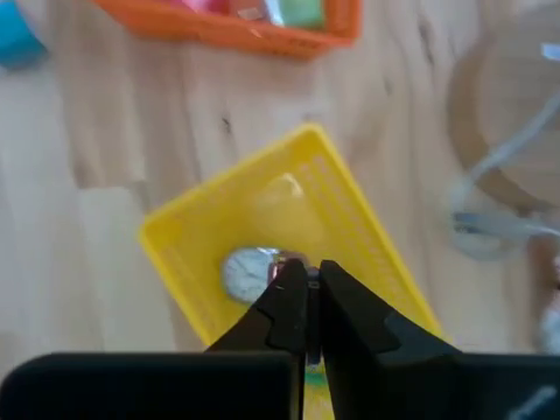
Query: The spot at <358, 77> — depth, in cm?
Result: ~27.0 cm
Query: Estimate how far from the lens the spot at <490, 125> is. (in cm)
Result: ~25.0 cm
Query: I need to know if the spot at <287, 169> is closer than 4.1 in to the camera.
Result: no
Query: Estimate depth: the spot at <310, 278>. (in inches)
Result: ~3.7 in
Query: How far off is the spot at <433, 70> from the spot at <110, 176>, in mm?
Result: ~240 mm
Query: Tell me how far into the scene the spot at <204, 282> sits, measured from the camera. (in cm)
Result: ~25.0 cm
